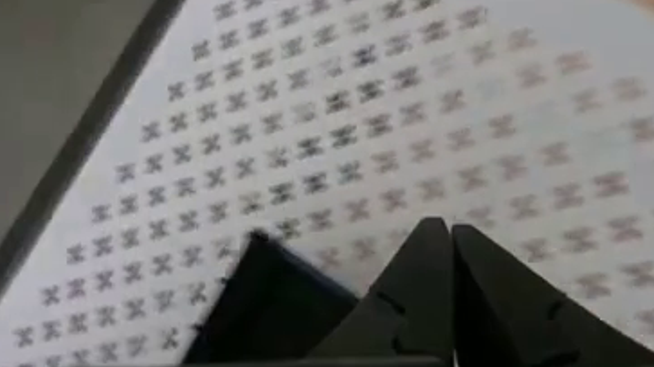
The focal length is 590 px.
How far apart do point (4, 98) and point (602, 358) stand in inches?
78.86

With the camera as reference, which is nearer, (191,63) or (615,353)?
(615,353)

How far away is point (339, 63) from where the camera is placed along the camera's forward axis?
177 millimetres

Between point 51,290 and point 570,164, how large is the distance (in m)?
0.171

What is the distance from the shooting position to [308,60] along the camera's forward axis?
18.2cm

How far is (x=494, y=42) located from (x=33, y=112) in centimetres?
180.7

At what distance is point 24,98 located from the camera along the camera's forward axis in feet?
5.781

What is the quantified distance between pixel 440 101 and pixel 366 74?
2.5 cm

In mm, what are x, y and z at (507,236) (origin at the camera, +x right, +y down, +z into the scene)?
(46, 14, 146)

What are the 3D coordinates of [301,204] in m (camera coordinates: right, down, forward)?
(-0.007, 0.006, 0.174)

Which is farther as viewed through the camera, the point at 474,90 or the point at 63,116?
the point at 63,116

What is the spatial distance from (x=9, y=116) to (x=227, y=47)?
5.919 ft

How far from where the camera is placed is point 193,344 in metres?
0.168

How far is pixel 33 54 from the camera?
1.786m

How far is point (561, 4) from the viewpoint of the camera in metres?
0.150

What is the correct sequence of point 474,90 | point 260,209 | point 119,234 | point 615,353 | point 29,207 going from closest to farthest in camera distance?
point 615,353
point 474,90
point 260,209
point 119,234
point 29,207

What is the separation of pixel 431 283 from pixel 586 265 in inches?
3.00

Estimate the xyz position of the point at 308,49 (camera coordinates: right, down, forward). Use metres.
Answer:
(-0.005, -0.042, 0.183)

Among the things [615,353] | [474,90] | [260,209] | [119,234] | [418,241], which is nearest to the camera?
[615,353]

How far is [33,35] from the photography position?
71.06 inches

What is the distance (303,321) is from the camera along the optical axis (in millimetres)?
157

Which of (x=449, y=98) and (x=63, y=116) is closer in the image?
(x=449, y=98)

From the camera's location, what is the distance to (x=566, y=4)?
0.149 metres
